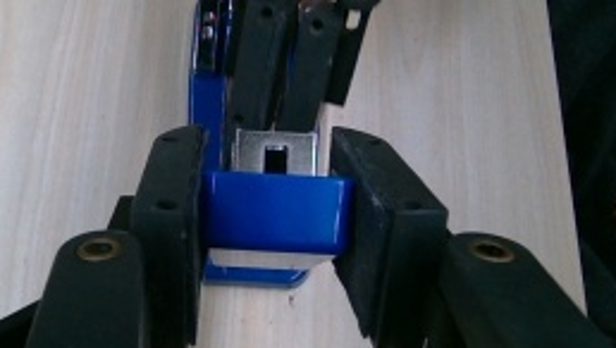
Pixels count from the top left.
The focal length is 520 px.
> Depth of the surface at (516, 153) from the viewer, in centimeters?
That's 23.5 centimeters.
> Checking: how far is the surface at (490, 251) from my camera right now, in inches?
Approximately 3.2 inches.
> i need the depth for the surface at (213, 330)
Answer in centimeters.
Depth: 19.7 centimeters.
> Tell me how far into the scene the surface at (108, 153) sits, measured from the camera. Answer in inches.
About 8.3 inches.
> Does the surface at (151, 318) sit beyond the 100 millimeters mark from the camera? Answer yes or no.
no
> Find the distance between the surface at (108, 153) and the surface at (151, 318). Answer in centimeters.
Around 14.9 centimeters, point to point.
